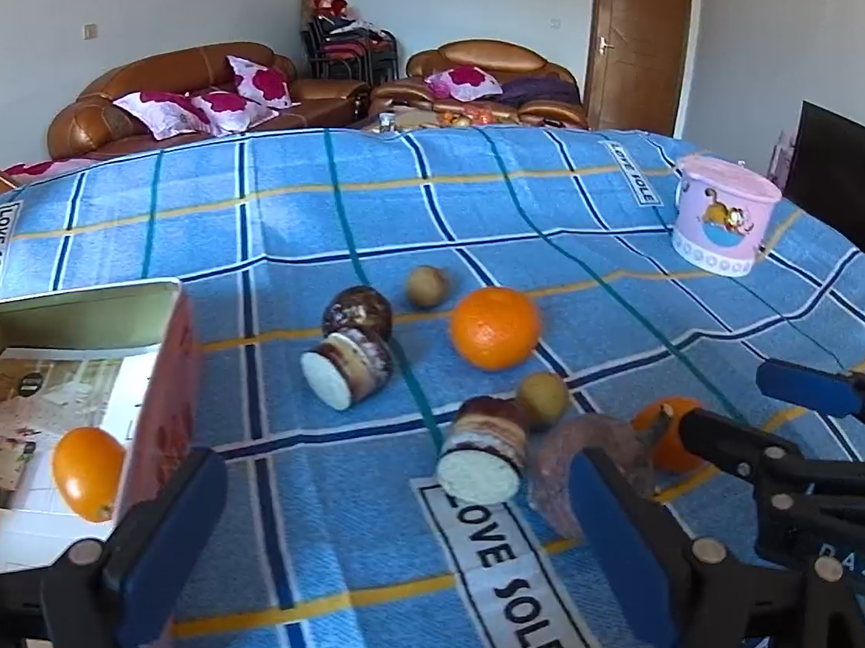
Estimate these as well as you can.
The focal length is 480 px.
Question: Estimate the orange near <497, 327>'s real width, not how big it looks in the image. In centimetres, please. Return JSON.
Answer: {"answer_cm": 4.7}

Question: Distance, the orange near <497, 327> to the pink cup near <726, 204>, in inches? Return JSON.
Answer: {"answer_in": 10.2}

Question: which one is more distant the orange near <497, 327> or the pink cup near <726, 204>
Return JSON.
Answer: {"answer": "pink cup"}

